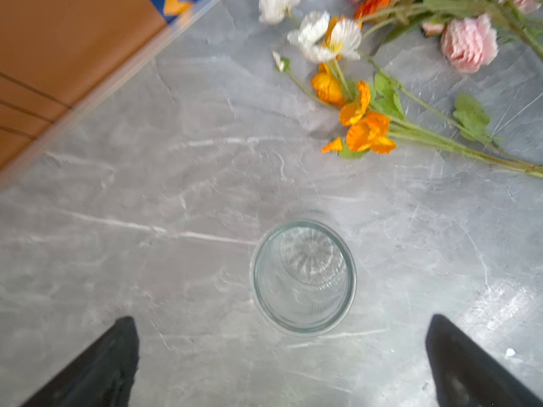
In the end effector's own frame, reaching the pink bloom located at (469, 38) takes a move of 227 mm to the right, 53 mm up and 315 mm forward.
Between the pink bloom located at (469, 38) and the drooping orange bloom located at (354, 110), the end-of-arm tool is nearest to the drooping orange bloom.
